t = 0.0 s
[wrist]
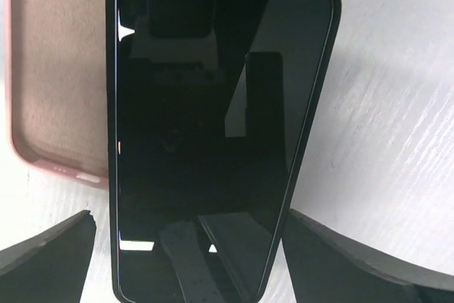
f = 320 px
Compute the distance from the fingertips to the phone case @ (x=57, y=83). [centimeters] 8.2 cm
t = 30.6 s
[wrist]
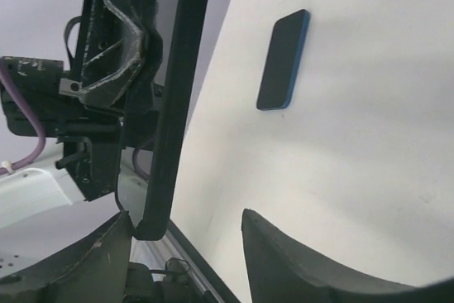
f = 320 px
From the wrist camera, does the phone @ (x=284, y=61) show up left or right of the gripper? right
